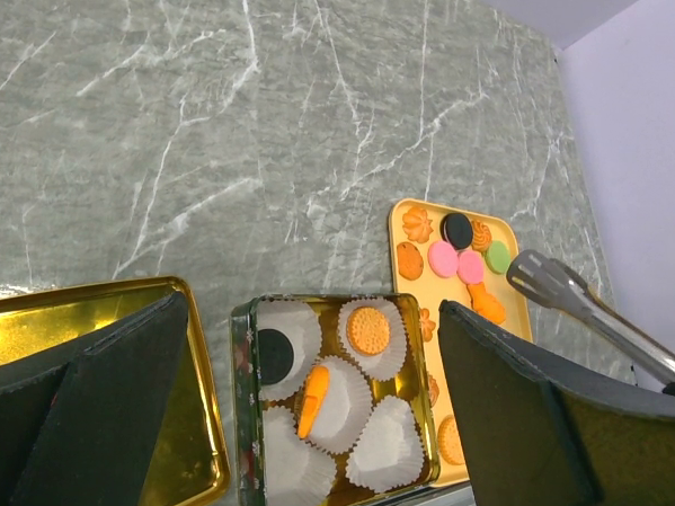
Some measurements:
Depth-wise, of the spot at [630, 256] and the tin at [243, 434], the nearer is the tin at [243, 434].
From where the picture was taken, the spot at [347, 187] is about 19.1 inches away.
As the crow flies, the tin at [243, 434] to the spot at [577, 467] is 12.1 inches.
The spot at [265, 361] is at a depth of 14.4 inches.
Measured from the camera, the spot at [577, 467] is 2.7 inches away.
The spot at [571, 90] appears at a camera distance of 34.9 inches.
